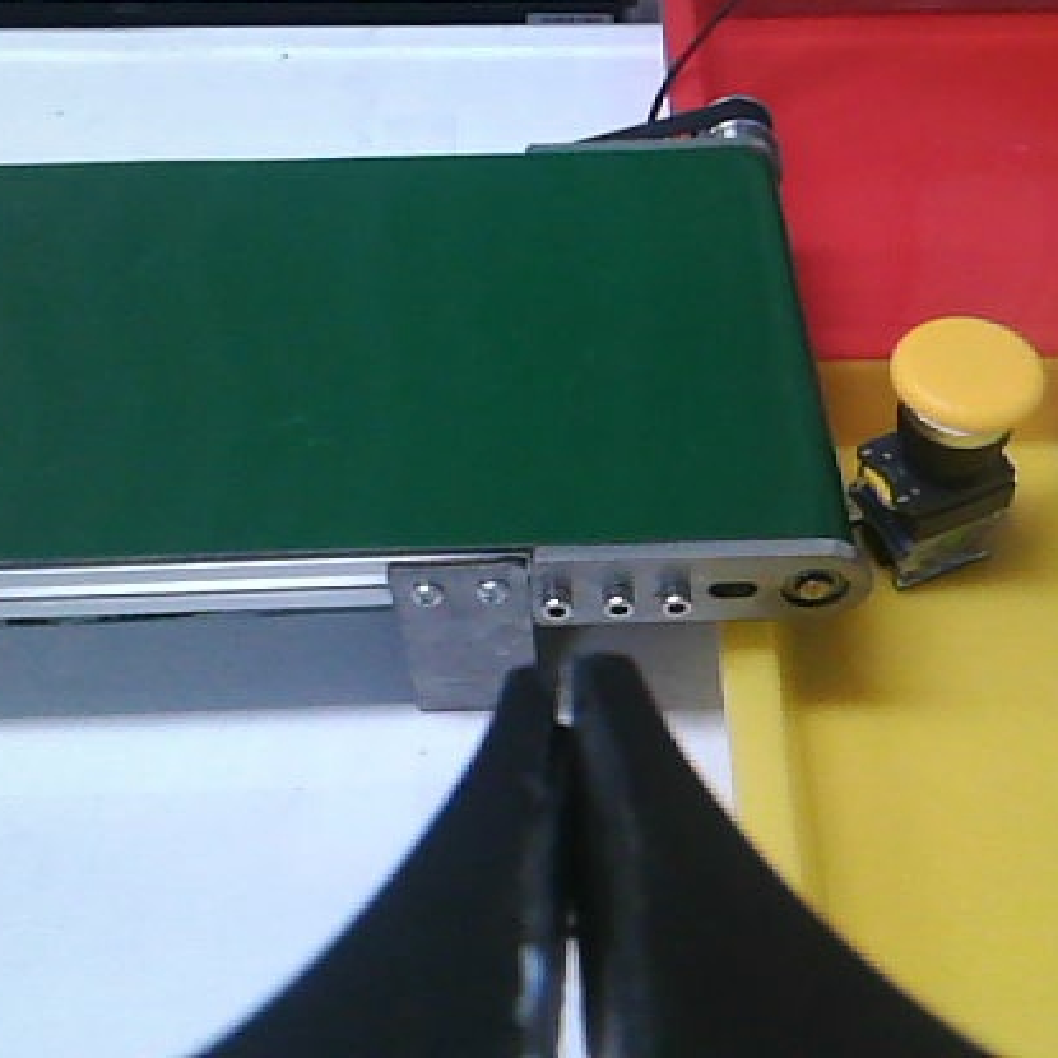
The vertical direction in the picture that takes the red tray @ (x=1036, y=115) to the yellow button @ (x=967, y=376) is down.
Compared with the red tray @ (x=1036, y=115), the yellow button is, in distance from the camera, closer.
